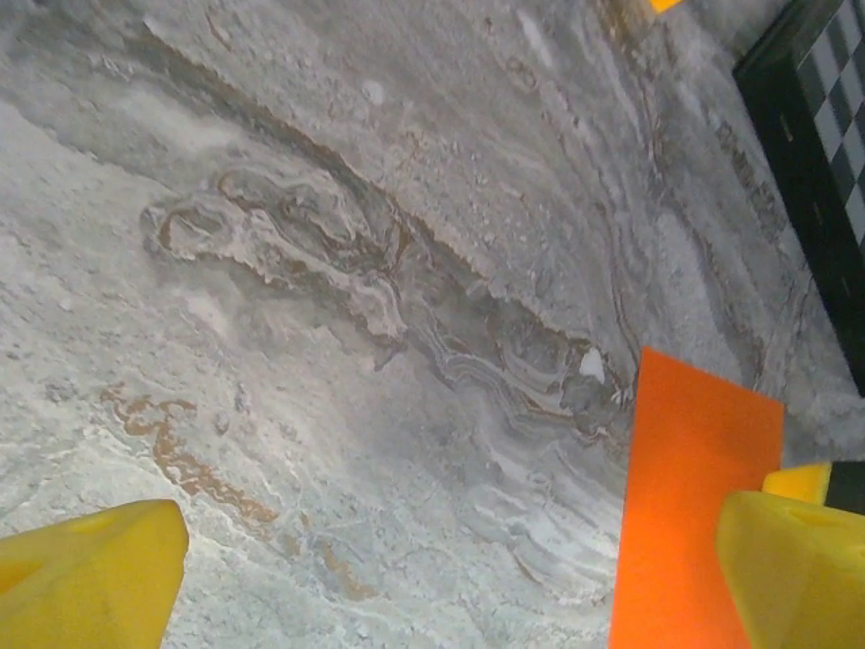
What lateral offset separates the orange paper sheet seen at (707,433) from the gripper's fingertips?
Something like 179 millimetres to the right.
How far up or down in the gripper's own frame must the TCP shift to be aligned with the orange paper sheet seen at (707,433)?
It's 149 millimetres down.
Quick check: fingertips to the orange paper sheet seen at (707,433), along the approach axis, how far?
The orange paper sheet seen at (707,433): 225 millimetres.
